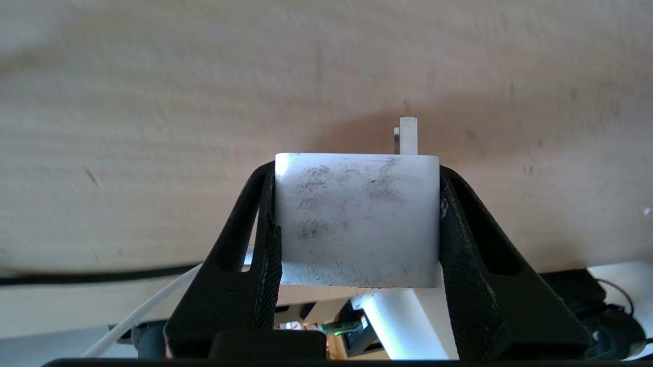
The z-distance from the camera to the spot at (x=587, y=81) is 17 cm.
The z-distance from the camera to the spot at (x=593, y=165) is 25 cm.
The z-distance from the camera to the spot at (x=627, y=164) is 26 cm.
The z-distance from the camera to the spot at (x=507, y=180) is 23 cm.
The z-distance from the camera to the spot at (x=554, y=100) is 18 cm.
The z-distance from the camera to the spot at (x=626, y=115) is 21 cm.
